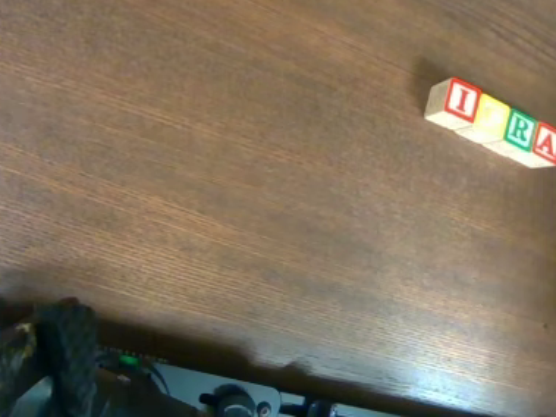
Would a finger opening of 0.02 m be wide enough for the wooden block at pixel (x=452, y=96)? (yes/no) no
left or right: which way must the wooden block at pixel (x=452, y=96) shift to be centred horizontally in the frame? left
